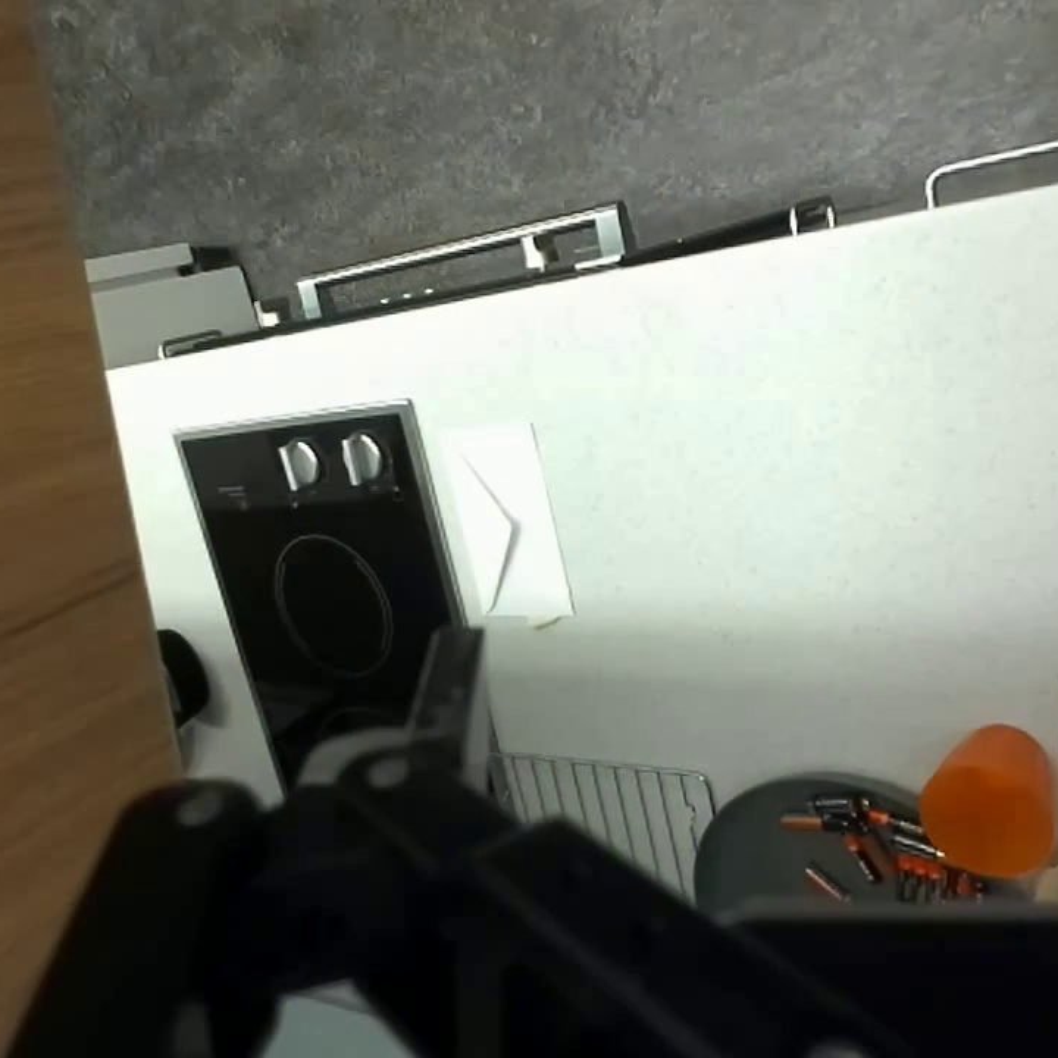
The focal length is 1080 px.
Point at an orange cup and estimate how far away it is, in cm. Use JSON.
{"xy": [988, 800], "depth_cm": 66.8}
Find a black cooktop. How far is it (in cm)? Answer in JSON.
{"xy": [329, 565], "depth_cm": 100.8}
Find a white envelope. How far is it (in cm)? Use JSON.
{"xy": [506, 516], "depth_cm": 88.5}
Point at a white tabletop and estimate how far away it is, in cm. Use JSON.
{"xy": [866, 443], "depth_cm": 71.1}
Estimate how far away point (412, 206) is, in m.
1.919
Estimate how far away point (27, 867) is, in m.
0.288
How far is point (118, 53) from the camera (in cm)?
214.2
